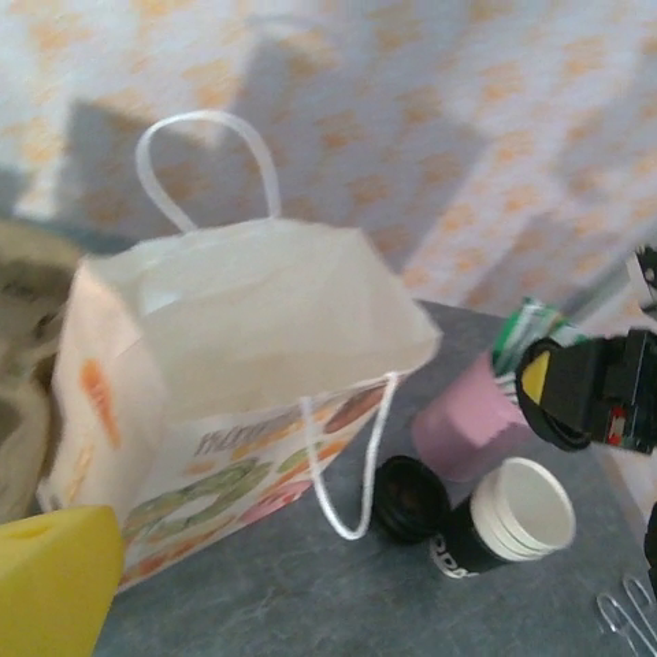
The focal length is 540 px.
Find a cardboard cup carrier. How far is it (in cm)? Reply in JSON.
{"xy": [7, 270], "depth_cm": 39.0}
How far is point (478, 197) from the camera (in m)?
0.735
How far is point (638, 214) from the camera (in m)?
0.833
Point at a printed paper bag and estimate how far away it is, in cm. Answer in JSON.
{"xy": [253, 307], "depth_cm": 42.3}
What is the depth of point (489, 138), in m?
0.663
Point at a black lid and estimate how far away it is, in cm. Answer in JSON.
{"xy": [412, 505], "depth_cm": 57.8}
